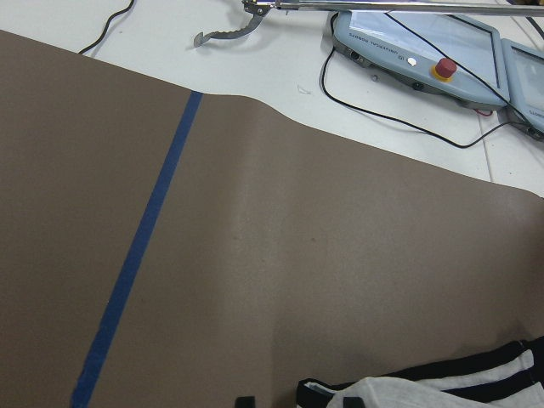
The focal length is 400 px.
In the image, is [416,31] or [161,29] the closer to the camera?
[161,29]

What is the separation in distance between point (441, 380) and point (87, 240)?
0.258 m

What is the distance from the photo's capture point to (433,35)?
25.99 inches

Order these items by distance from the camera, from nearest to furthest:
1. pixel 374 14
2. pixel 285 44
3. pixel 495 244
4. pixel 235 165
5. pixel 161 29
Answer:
pixel 235 165 → pixel 495 244 → pixel 161 29 → pixel 285 44 → pixel 374 14

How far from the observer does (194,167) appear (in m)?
0.309

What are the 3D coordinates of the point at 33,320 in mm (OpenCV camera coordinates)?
(-137, 65, 226)

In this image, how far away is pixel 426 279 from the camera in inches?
12.36

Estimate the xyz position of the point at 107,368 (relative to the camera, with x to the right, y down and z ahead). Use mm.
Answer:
(-93, 92, 223)

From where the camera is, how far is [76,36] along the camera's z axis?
49.1cm

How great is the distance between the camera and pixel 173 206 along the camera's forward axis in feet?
0.941

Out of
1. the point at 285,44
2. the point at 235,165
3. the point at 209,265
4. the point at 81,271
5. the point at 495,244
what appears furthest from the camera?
the point at 285,44

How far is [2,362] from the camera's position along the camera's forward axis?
0.694 feet

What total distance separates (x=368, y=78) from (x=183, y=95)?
358mm

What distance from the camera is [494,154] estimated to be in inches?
23.30

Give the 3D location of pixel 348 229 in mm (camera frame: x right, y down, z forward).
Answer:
(62, 19, 318)

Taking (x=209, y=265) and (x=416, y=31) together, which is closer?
(x=209, y=265)

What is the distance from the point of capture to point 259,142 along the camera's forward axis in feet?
1.115

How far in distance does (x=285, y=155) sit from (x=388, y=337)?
0.165 meters

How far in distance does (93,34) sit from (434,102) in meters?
0.498

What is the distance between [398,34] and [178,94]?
0.436m

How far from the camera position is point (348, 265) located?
11.87 inches

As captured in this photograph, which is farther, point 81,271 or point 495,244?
point 495,244

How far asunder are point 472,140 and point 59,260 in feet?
1.876
